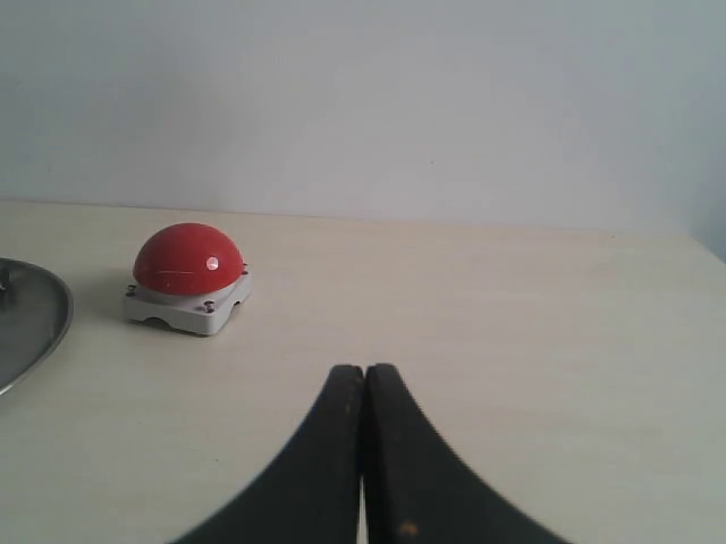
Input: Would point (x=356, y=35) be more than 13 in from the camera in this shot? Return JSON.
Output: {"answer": true}
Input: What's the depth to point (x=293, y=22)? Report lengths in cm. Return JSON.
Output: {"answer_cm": 59.1}
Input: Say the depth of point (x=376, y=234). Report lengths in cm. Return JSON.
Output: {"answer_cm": 66.7}
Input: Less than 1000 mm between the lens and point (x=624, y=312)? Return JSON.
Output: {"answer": true}
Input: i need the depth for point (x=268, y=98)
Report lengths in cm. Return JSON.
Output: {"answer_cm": 63.2}
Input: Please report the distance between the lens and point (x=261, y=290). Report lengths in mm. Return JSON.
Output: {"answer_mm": 542}
